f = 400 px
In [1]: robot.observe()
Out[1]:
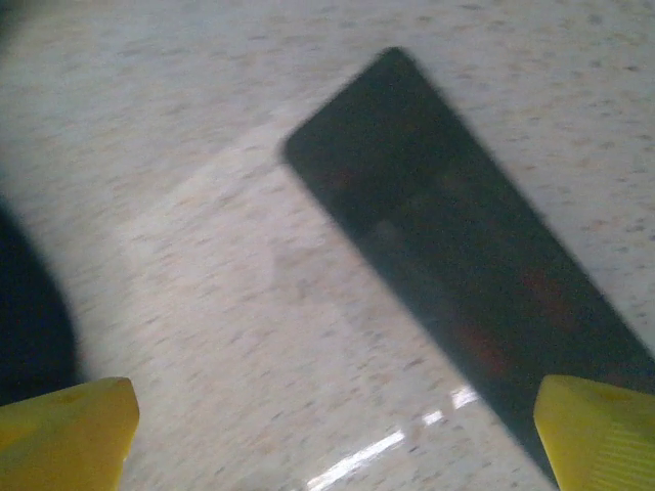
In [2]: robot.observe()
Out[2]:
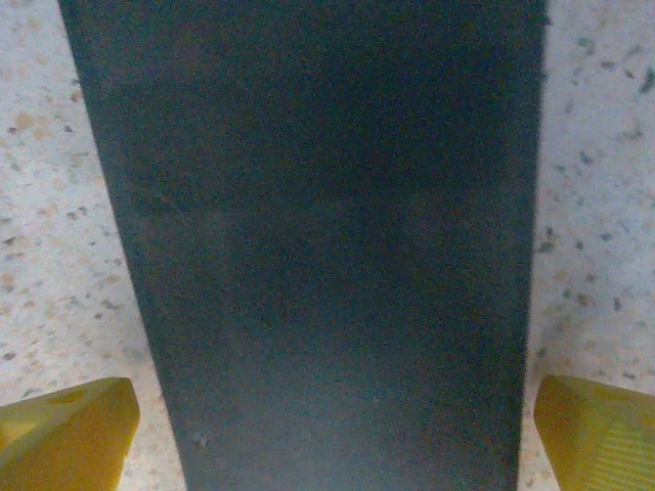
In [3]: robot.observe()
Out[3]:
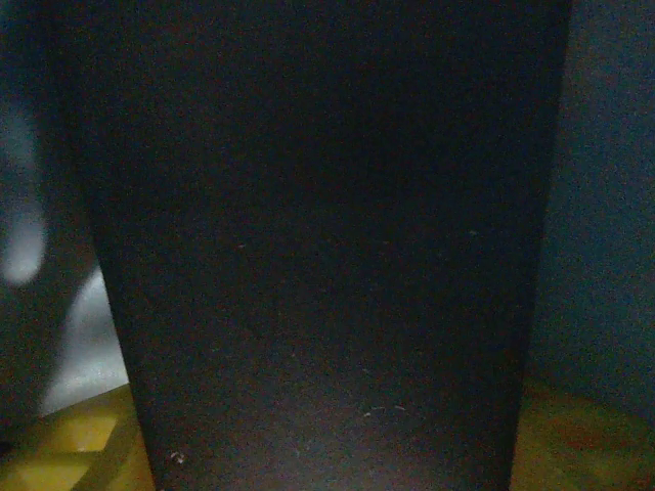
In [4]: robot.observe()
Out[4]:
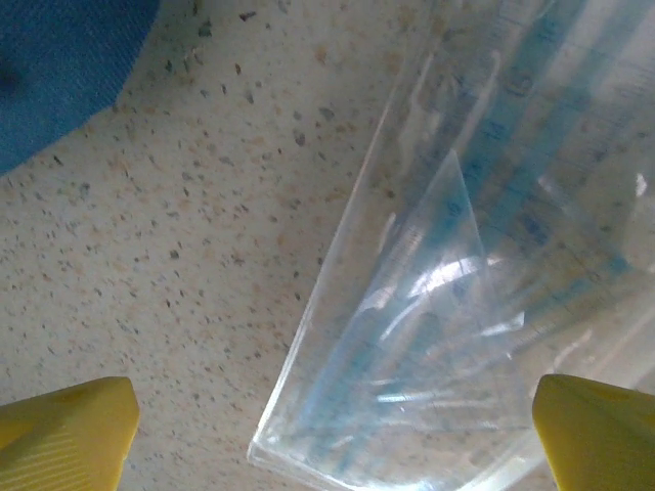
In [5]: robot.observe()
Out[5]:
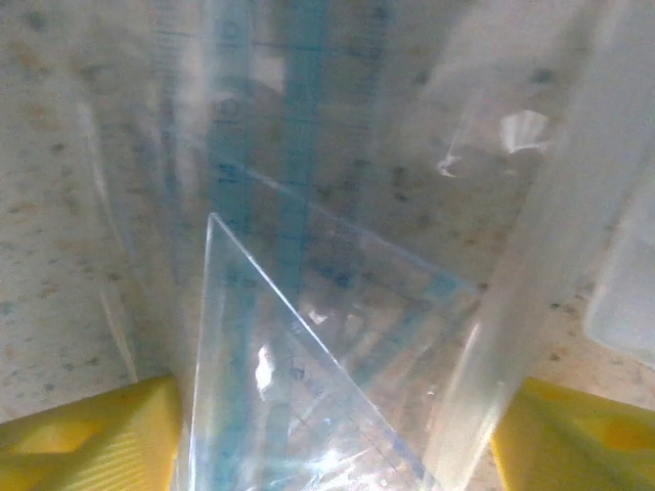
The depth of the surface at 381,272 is 0.077 m.
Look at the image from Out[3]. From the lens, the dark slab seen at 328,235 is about 0.060 m away.
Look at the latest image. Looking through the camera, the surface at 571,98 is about 0.061 m away.
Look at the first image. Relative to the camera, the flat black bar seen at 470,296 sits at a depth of 0.165 m.
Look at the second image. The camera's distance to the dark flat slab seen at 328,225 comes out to 0.087 m.
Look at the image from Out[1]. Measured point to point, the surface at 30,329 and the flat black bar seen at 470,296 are 0.221 m apart.
